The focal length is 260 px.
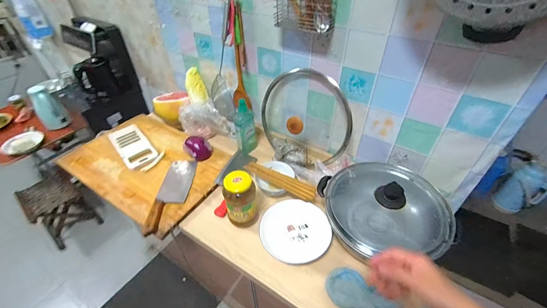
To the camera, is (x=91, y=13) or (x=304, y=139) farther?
(x=91, y=13)

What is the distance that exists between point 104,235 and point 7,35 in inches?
68.11

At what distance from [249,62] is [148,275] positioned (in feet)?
3.716

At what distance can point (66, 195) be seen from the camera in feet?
4.952

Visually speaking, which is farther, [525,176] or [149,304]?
[525,176]

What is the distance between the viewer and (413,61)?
615mm

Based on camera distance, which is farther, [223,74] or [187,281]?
[187,281]

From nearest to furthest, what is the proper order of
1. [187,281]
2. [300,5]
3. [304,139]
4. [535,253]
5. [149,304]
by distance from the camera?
[300,5] < [304,139] < [149,304] < [187,281] < [535,253]

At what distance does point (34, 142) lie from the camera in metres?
1.424

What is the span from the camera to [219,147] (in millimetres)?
983

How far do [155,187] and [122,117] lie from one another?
0.747 m

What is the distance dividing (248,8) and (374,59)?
40.8 centimetres

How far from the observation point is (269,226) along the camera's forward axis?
28.51 inches

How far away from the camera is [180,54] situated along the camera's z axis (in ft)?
3.582

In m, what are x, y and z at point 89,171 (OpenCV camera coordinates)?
(-0.627, 0.059, 0.879)

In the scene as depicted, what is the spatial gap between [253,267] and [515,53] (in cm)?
73.0

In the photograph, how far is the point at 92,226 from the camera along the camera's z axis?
1560mm

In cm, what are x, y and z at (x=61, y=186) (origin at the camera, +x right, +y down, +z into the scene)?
(-122.7, 18.8, 149.9)

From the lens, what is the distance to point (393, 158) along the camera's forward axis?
792 millimetres

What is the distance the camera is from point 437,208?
0.633m

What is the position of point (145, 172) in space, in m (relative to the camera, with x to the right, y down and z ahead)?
(-0.435, 0.064, 0.880)

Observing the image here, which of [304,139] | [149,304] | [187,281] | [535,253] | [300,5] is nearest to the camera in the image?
[300,5]

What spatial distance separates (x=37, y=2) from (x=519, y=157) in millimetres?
3161
